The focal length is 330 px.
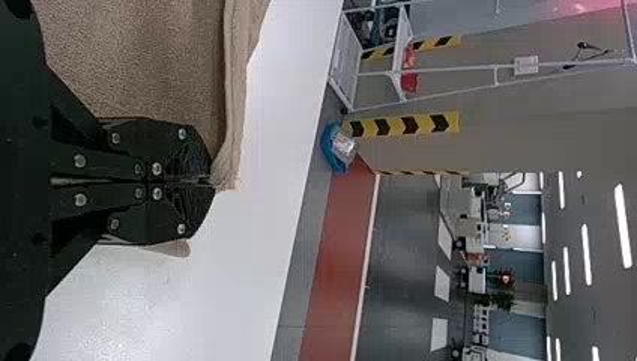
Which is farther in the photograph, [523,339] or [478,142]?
[523,339]

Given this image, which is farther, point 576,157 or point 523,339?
point 523,339

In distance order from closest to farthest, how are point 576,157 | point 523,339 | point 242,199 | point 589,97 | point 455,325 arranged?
point 242,199 → point 589,97 → point 576,157 → point 455,325 → point 523,339

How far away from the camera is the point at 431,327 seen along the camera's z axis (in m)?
5.633

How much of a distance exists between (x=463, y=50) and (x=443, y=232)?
529.0 cm

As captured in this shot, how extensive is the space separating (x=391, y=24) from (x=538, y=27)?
1.021 meters

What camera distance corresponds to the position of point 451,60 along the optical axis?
2.177m

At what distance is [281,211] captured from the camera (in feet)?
1.256

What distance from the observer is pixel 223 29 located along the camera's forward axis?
277 millimetres

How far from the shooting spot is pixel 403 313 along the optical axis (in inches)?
157.65

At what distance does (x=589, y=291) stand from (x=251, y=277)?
8.379m

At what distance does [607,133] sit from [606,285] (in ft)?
17.928

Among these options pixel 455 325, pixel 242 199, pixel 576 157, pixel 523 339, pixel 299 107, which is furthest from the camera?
pixel 523 339

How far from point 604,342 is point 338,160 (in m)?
6.598

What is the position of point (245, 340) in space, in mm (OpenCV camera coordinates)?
(-79, 165, 331)

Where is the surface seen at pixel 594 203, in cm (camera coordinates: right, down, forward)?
(532.9, 48.5, 635.9)

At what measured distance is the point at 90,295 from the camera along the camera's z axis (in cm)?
20.9

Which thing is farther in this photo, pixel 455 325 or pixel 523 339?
pixel 523 339

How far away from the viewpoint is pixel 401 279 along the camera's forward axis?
154.18 inches

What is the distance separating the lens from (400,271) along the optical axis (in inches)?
152.49

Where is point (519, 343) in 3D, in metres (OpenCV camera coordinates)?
(6.981, 5.868, 11.528)

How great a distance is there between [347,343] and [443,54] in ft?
7.416

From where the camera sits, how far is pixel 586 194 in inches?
268.59
